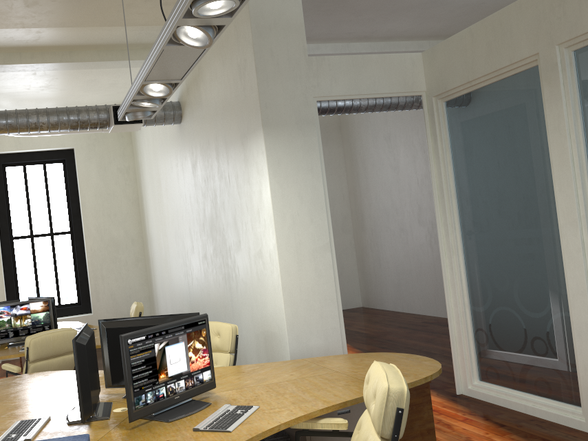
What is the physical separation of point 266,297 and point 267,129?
5.33 ft

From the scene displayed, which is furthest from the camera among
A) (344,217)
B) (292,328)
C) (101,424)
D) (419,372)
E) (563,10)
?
(344,217)

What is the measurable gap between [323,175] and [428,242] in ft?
19.8

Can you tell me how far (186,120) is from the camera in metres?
8.08

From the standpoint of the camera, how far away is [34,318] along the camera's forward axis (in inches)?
292

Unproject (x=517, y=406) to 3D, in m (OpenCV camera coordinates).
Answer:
(1.92, 1.63, 5.71)

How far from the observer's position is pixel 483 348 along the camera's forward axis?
20.2 ft

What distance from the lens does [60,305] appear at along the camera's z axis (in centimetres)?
1150

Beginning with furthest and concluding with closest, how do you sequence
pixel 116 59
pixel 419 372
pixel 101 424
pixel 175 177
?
1. pixel 175 177
2. pixel 116 59
3. pixel 419 372
4. pixel 101 424

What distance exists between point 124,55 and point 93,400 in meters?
5.48

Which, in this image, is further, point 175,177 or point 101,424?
point 175,177

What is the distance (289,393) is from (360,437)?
808 millimetres

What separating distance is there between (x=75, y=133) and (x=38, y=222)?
8.86 meters

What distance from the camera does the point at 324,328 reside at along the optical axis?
19.0ft

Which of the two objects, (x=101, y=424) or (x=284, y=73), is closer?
(x=101, y=424)

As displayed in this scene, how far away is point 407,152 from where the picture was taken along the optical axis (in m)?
11.8

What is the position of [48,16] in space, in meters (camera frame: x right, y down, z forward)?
(-2.38, -1.99, 5.68)

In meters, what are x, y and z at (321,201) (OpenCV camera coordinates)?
(0.25, -0.17, 5.86)

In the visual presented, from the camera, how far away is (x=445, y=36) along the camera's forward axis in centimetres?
971

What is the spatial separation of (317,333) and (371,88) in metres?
2.42

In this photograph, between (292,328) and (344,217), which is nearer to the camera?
(292,328)

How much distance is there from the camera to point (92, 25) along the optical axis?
608 centimetres

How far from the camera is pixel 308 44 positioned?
29.4 feet
